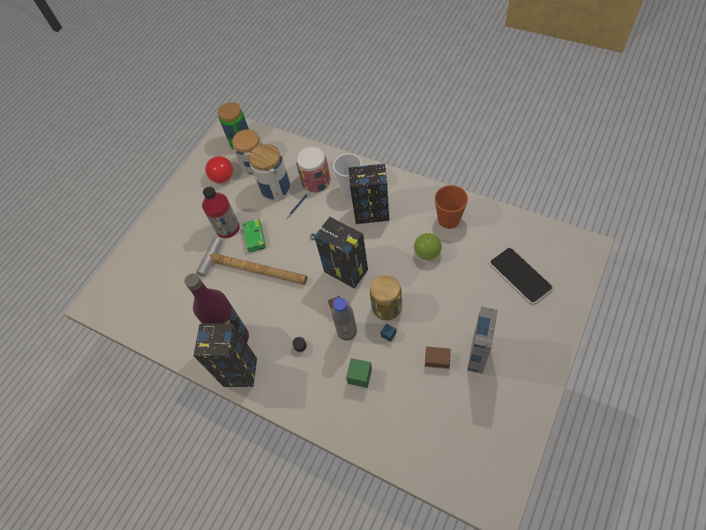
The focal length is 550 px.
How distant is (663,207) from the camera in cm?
231.0

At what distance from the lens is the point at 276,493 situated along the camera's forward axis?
1888mm

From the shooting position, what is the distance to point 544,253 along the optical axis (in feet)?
4.578

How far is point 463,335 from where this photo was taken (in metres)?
1.307

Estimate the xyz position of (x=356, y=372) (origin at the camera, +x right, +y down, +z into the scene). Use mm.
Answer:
(7, 241, 1237)

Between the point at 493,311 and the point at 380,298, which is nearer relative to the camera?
the point at 493,311

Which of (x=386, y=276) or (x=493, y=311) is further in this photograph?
(x=386, y=276)

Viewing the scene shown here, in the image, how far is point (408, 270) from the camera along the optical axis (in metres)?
1.407

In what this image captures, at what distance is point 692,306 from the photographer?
2083mm

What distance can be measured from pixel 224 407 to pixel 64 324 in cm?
81.3

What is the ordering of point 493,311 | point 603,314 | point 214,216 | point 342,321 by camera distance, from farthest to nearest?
point 603,314
point 214,216
point 342,321
point 493,311

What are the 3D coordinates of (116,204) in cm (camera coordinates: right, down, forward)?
(-111.7, -28.5, 259.2)

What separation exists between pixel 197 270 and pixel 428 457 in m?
0.740

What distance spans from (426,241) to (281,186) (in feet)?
1.429

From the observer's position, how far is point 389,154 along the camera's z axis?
2.590 meters

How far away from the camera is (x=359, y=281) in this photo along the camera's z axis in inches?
55.19

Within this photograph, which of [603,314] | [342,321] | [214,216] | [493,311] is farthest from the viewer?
[603,314]

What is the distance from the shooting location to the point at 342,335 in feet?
4.265

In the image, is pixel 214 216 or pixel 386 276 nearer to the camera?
pixel 386 276

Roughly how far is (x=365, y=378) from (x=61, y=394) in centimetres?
150.2

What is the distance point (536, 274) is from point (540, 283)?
0.028m

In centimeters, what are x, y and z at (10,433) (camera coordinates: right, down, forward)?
(-129.9, 63.7, 208.3)

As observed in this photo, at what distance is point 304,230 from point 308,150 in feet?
0.720
